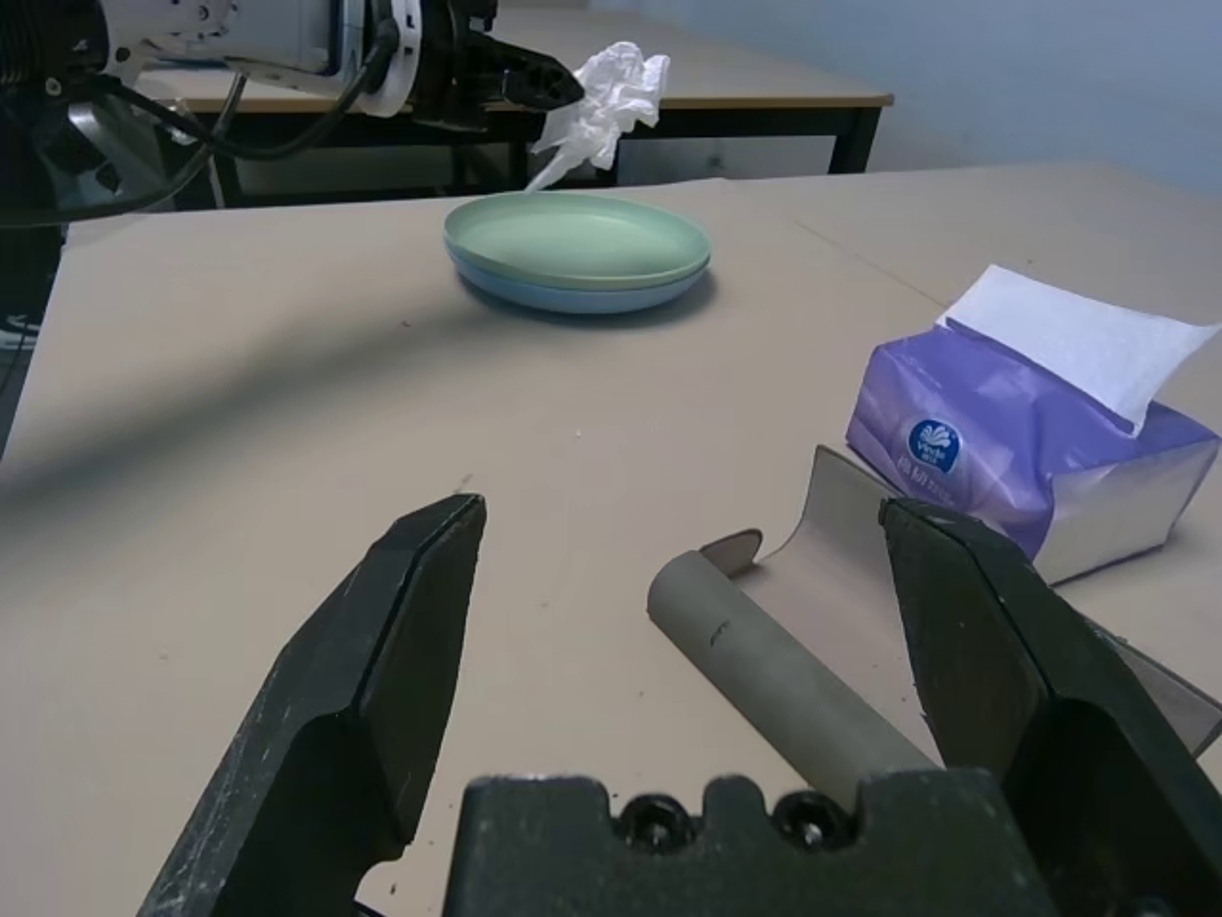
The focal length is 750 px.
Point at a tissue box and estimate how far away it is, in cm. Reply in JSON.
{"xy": [982, 434], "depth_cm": 31.4}
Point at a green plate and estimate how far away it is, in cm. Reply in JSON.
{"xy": [548, 239], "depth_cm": 55.7}
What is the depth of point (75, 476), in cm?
30.9
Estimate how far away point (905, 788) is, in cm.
6.1
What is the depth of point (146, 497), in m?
0.304
